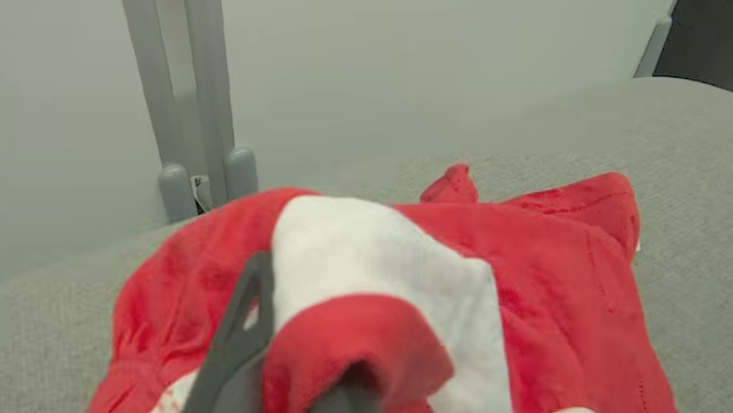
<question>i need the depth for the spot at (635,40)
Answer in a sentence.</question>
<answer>The camera is separated from the spot at (635,40) by 98.1 cm.</answer>
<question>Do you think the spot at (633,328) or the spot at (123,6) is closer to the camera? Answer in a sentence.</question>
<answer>Checking the spot at (633,328) against the spot at (123,6), the one with less depth is the spot at (633,328).</answer>
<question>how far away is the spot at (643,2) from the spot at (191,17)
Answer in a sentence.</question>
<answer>The distance of the spot at (191,17) from the spot at (643,2) is about 78.3 cm.</answer>
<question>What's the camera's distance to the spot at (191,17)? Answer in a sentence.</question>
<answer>Relative to the camera, the spot at (191,17) sits at a depth of 49.5 cm.</answer>
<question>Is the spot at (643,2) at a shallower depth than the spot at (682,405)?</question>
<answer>No</answer>
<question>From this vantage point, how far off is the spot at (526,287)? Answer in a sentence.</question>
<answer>The camera is separated from the spot at (526,287) by 23.4 cm.</answer>
